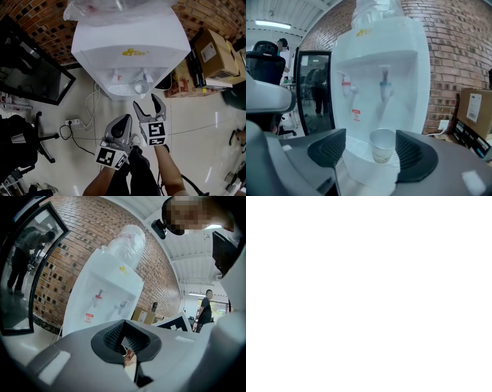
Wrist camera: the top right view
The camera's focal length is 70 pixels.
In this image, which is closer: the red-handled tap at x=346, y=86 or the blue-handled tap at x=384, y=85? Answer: blue-handled tap
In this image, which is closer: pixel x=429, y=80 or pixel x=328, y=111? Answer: pixel x=429, y=80
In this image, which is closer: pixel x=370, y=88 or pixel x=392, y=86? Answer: pixel x=392, y=86
